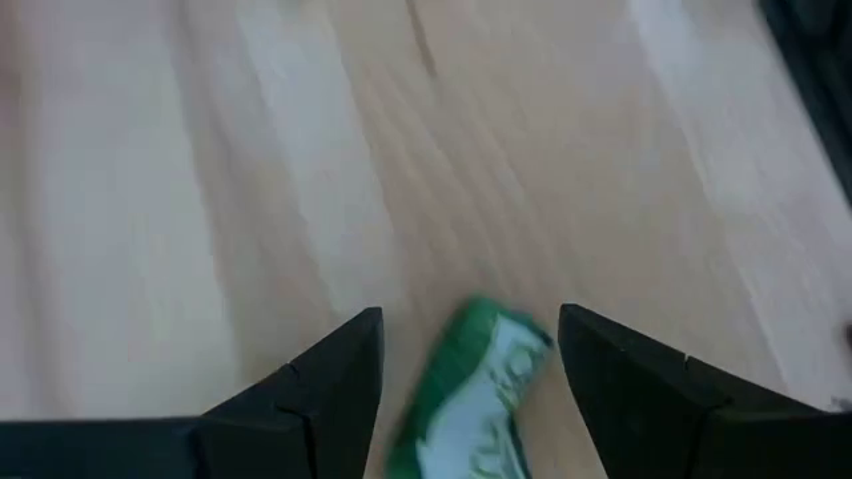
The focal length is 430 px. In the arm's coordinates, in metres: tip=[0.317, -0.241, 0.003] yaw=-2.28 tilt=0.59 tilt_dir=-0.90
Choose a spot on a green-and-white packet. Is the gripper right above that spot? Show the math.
Green-and-white packet: at (457, 443)
Spot straight below the gripper: (469, 319)
Offset right in the image ≈ -0.004 m
Offset up in the image ≈ -0.029 m
Image right, in the arm's axes = (cos(yaw), sin(yaw)) = (cos(-2.28), sin(-2.28)) = (-0.651, -0.759)
Image up, in the arm's axes = (-sin(yaw), cos(yaw)) = (0.759, -0.651)
Move = offset right × image right + offset up × image up = -0.004 × (-0.651, -0.759) + (-0.029) × (0.759, -0.651) = (-0.019, 0.022) m
New position = tip + move = (0.317, -0.241) + (-0.019, 0.022) = (0.298, -0.219) m
Distance to move = √((-0.019)² + 0.022²) = 0.029 m
Lined up (within 0.02 m)? 0.029 ≥ 0.02, so no
